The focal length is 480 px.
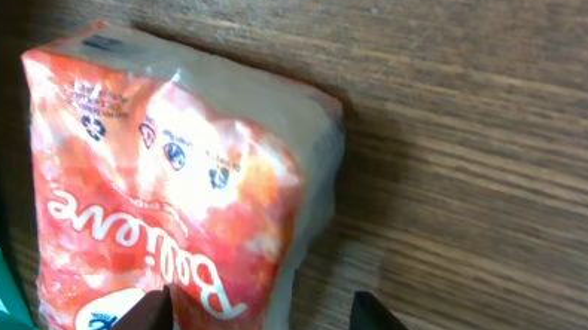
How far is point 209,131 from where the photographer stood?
0.076 meters

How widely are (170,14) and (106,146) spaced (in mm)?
29

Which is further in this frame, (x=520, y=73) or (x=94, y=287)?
(x=94, y=287)

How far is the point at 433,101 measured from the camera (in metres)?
0.082

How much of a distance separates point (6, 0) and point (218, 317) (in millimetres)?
89

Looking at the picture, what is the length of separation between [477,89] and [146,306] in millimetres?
66

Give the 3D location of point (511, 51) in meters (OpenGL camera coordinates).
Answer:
(0.033, 0.017, -0.074)

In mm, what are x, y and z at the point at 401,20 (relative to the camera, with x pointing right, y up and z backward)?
(17, 24, -78)

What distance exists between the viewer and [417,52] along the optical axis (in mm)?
79

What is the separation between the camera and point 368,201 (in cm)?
9.5

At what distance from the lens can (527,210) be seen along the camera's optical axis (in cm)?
8.4

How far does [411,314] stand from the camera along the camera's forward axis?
0.102 metres

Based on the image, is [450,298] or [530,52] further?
[450,298]

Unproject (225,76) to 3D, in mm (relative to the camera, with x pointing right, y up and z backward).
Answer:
(-12, 16, -85)

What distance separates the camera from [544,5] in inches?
2.77

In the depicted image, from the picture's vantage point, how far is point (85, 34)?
0.091 m

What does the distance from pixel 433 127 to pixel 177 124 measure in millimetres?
43

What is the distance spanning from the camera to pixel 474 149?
83 mm

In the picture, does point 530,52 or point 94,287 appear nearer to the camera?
point 530,52

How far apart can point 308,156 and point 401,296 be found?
0.141ft

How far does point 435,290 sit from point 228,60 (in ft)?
0.198
